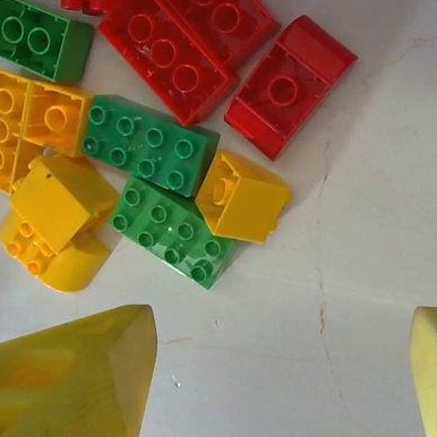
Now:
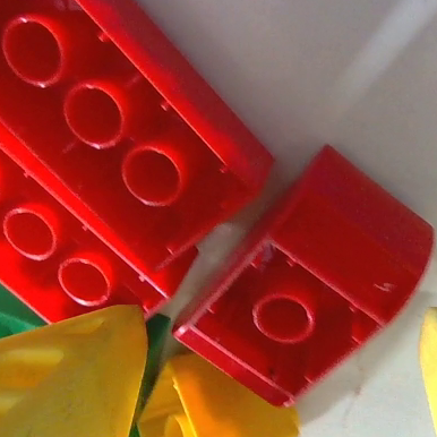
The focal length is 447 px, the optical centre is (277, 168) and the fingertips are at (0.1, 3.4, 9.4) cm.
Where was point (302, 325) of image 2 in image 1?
[291, 94]
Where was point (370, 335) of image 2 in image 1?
[324, 93]
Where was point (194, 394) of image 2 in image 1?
[233, 159]
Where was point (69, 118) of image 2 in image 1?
out of view
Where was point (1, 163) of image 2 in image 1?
[156, 17]
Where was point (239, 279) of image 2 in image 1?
[261, 65]
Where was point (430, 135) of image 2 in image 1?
[355, 11]
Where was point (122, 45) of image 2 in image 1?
out of view
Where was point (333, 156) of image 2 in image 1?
[307, 18]
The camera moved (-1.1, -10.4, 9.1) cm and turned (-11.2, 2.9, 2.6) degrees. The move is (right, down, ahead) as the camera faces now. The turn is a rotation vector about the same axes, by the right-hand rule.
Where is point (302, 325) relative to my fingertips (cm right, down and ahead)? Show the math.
Same point in image 1: (291, 94)
Lens distortion: small
With the camera's turn undone = (291, 94) rotated by (11.2, -2.9, -2.6) degrees = (263, 0)
Disparity in y = 0 − 325 = -325 px
Pixels from centre = 0 − 168 = -168 px
Depth = (focal length × move down − pixels from centre × move ahead) / disparity = (447 × (-10.4) − (-168) × 9.1) / (-325) = (-4648.8 − (-1528.8)) / (-325) = -3120 / (-325) = 9.6 cm
Right of the camera = (x − centre x) × depth / focal length = (302 − 277) × 9.6 / 447 = 0.5 cm
Down from the camera = (y − centre y) × depth / focal length = (325 − 168) × 9.6 / 447 = 3.4 cm
From the fingertips = (right, down, depth) − fingertips = (0.5, 3.4, 9.6) − (0.1, 3.4, 9.4) = (0.4, 0.0, 0.2) cm
Between the fingers? yes
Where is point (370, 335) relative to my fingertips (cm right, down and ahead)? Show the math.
Same point in image 1: (324, 93)
Lens distortion: small
With the camera's turn undone = (324, 93) rotated by (11.2, -2.9, -2.6) degrees = (297, -2)
Disparity in y = -2 − 335 = -337 px
Pixels from centre = -2 − 168 = -170 px
Depth = (focal length × move down − pixels from centre × move ahead) / disparity = (447 × (-10.4) − (-170) × 9.1) / (-337) = (-4648.8 − (-1547)) / (-337) = -3101.8 / (-337) = 9.2 cm
Right of the camera = (x − centre x) × depth / focal length = (370 − 277) × 9.2 / 447 = 1.9 cm
Down from the camera = (y − centre y) × depth / focal length = (335 − 168) × 9.2 / 447 = 3.4 cm
From the fingertips = (right, down, depth) − fingertips = (1.9, 3.4, 9.2) − (0.1, 3.4, 9.4) = (1.8, 0.0, -0.2) cm
Between the fingers? yes
